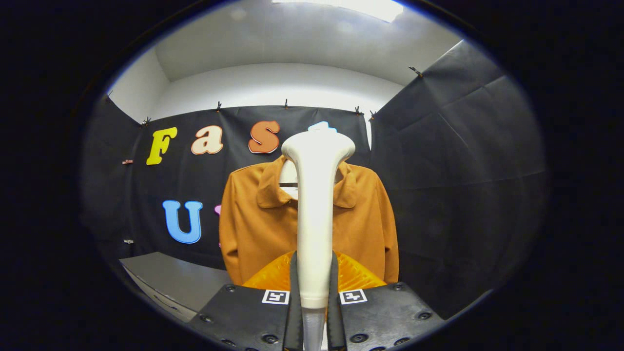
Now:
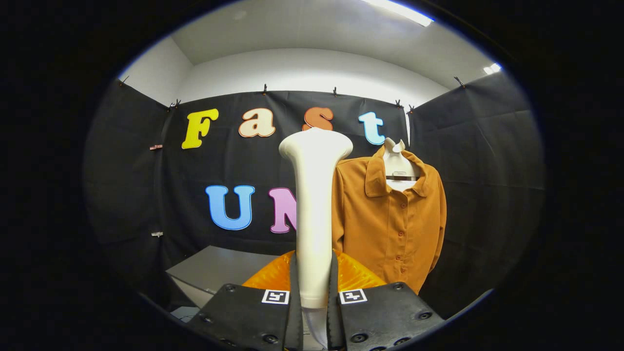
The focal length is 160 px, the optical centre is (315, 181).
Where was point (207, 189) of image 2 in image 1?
[164, 203]
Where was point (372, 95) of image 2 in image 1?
[327, 104]
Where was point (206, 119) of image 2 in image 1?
[167, 137]
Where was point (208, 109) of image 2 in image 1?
[169, 128]
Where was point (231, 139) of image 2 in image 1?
[185, 156]
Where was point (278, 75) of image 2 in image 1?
[236, 92]
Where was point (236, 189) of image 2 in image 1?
[186, 204]
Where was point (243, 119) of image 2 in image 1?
[196, 136]
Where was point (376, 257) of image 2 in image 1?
hidden
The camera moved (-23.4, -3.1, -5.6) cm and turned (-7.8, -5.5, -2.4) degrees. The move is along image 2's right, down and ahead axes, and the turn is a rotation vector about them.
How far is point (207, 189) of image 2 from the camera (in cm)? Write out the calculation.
Same point in image 1: (164, 203)
Lens distortion: too large to triangulate
Estimated depth ≈ 81.5 cm
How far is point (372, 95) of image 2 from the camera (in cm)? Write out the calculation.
Same point in image 1: (327, 104)
Lens distortion: too large to triangulate
Estimated depth ≈ 108.2 cm
